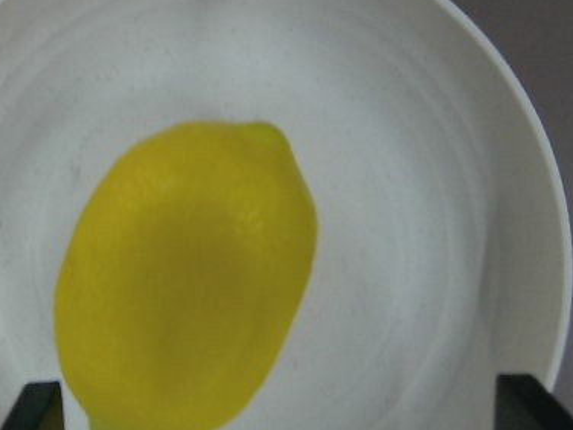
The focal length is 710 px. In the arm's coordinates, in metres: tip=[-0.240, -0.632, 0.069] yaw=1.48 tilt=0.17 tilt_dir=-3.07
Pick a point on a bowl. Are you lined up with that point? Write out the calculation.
Bowl: pixel (160, 23)
Spot straight below the gripper: (272, 376)
Offset right in the image ≈ -0.031 m
Offset up in the image ≈ 0.098 m
Image right, in the arm's axes = (cos(yaw), sin(yaw)) = (cos(1.48), sin(1.48)) = (0.091, 0.996)
Image up, in the arm's axes = (-sin(yaw), cos(yaw)) = (-0.996, 0.091)
Move = offset right · image right + offset up · image up = -0.031 · (0.091, 0.996) + 0.098 · (-0.996, 0.091) = (-0.100, -0.022) m
Target = tip + move = (-0.240, -0.632) + (-0.100, -0.022) = (-0.340, -0.654) m
Distance to move = √((-0.100)² + (-0.022)²) = 0.102 m
Lined up (within 0.02 m)? 0.102 ≥ 0.02, so no
